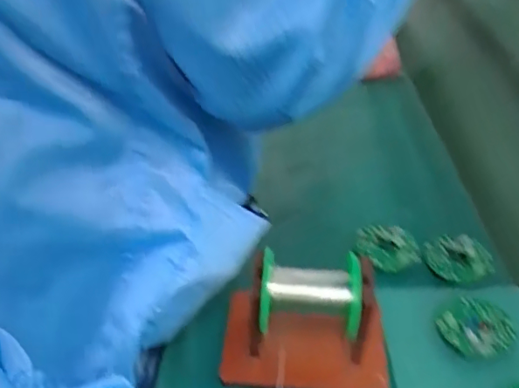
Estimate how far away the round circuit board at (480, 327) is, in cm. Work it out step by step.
Edge pixels: (436, 328), (514, 328)
Physical size ≈ 6.9 cm
Apparent size = 514 - 436 = 78 px
Focal length ≈ 530 px
Distance = focal length · physical size / apparent size = 530 · 6.9 / 78 = 46.9 cm
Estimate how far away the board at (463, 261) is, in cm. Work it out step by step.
Edge pixels: (423, 257), (492, 257)
Physical size ≈ 7.0 cm
Apparent size = 492 - 423 = 69 px
Distance = focal length · physical size / apparent size = 530 · 7.0 / 69 = 53.8 cm
